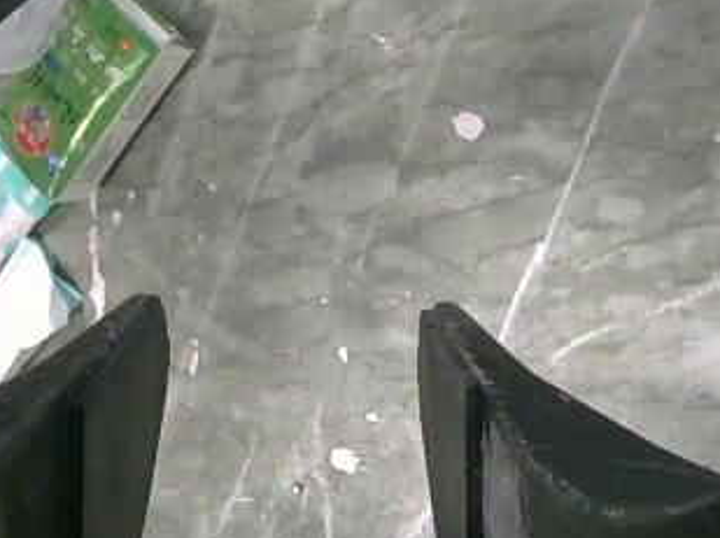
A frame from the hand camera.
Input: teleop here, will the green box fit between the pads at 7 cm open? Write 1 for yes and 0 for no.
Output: 1
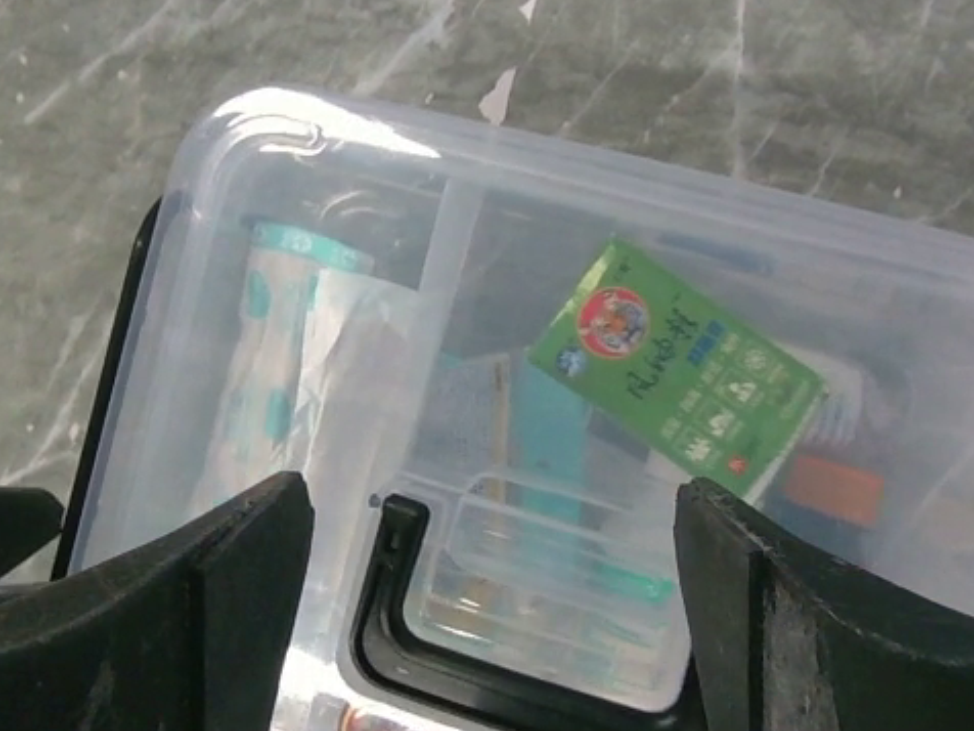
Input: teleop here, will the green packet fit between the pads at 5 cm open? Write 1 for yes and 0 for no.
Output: 1
